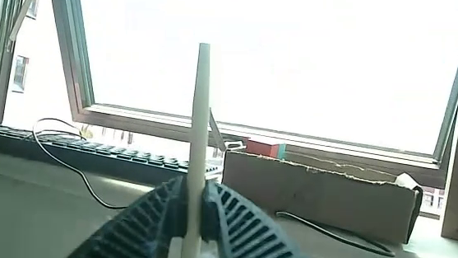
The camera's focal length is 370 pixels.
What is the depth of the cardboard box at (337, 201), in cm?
32.7
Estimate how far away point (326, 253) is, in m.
0.339
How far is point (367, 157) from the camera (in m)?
0.661
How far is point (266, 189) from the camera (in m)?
0.360
